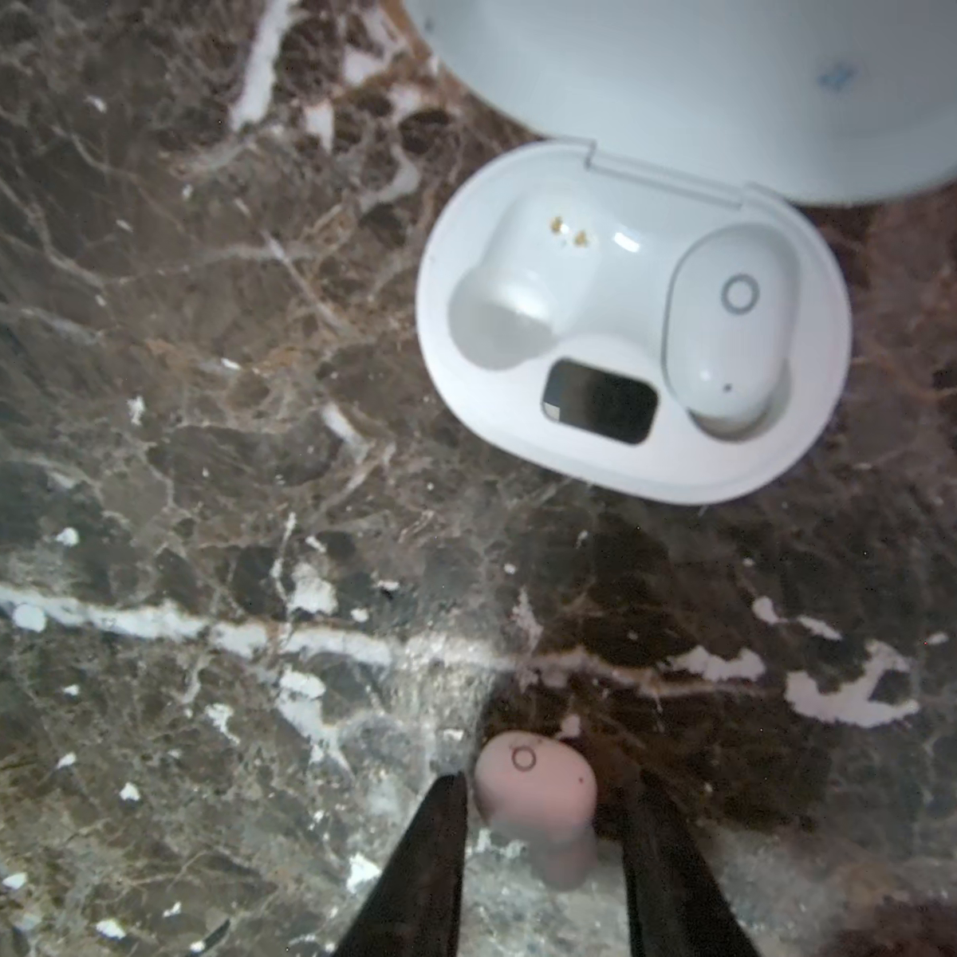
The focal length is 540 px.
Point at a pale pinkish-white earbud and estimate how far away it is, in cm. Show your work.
Location: (536, 795)
Opposite edges: (486, 743), (595, 849)
Size in the image = sqrt((595 - 486)^2 + (849 - 743)^2) = 152 px
Actual size: about 2.8 cm
Distance = focal length * actual size / size in the image = 540 * 2.8 / 152 = 9.9 cm
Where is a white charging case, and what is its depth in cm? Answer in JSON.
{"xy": [636, 332], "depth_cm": 7.3}
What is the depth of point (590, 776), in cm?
9.6
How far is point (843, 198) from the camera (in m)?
0.066
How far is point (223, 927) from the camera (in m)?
0.118
